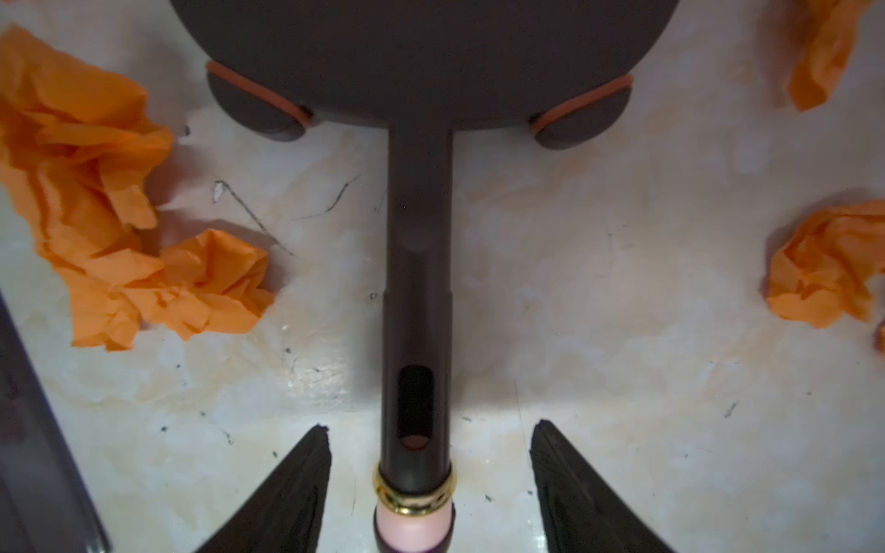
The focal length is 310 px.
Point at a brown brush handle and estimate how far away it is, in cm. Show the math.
Location: (416, 381)
Opposite edges: (414, 494), (418, 122)
Apparent size = √((418 − 414)² + (494 − 122)²) = 372 px
True size ≈ 10.7 cm
Distance from the camera = focal length × true size / apparent size = 310 × 10.7 / 372 = 8.9 cm
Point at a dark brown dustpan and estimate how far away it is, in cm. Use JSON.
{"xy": [422, 67], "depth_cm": 8.2}
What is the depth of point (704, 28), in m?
0.103
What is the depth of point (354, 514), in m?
0.130
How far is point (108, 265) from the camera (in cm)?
9.6
